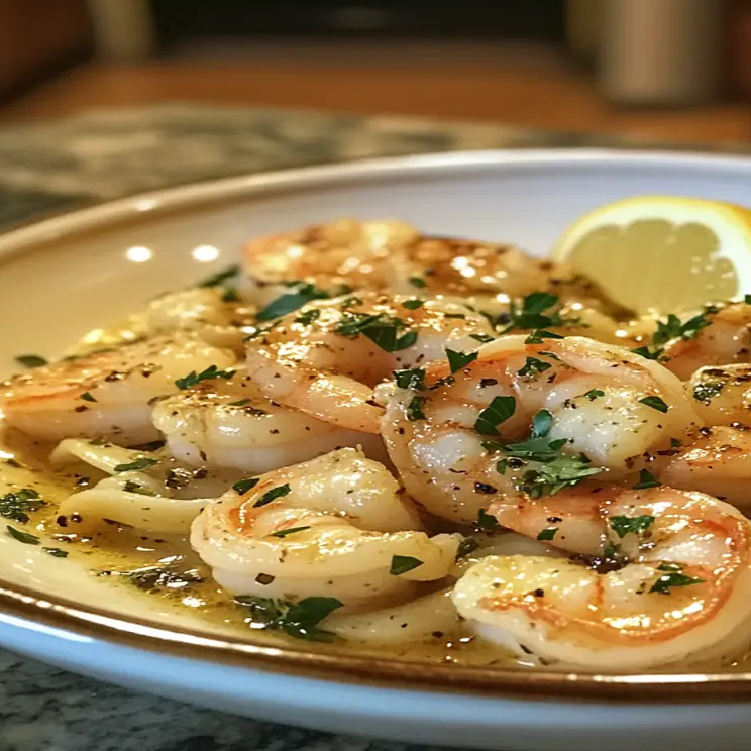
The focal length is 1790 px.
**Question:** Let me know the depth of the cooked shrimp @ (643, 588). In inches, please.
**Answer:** Around 11.0 inches.

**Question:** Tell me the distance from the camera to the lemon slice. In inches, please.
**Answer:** Maybe 15.7 inches.

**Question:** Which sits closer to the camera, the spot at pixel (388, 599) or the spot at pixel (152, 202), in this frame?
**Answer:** The spot at pixel (388, 599), I think.

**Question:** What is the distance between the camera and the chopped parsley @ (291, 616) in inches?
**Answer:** I'd estimate 11.4 inches.

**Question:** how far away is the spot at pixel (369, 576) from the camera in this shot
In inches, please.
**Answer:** Estimated at 11.5 inches.

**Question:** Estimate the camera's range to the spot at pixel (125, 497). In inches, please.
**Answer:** Maybe 12.7 inches.

